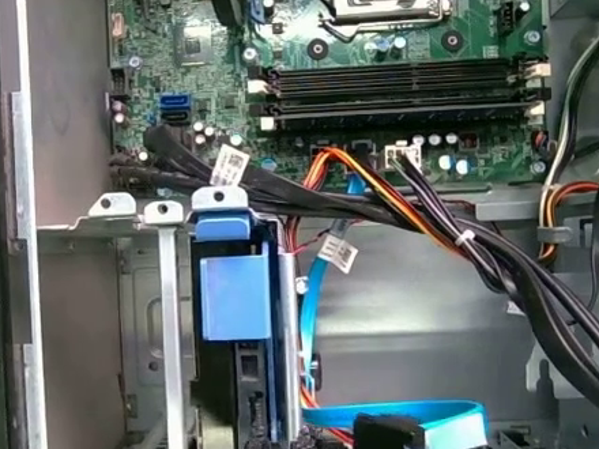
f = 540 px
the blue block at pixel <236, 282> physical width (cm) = 2
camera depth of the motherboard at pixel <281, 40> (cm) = 31
